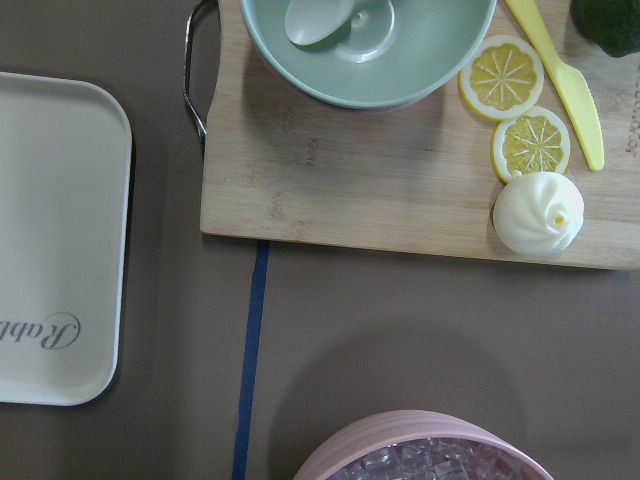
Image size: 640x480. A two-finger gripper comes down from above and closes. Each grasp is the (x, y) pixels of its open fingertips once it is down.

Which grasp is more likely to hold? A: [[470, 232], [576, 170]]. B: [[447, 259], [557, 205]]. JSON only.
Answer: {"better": "A", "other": "finger_hits_object"}

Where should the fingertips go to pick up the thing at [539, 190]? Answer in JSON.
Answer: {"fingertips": [[520, 266], [539, 156]]}

